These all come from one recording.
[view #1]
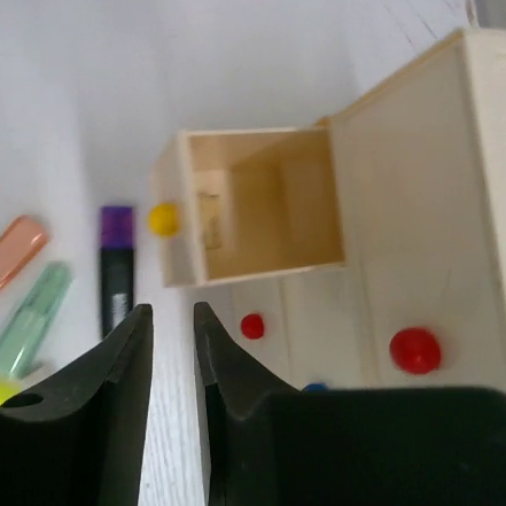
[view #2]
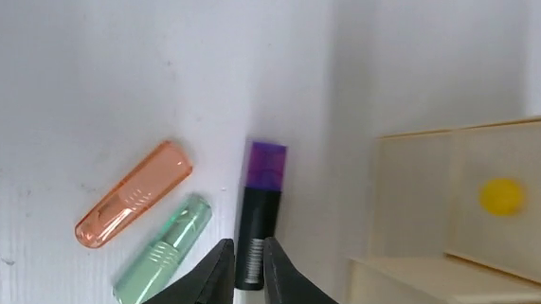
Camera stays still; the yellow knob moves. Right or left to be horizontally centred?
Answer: left
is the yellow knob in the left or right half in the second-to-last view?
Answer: left
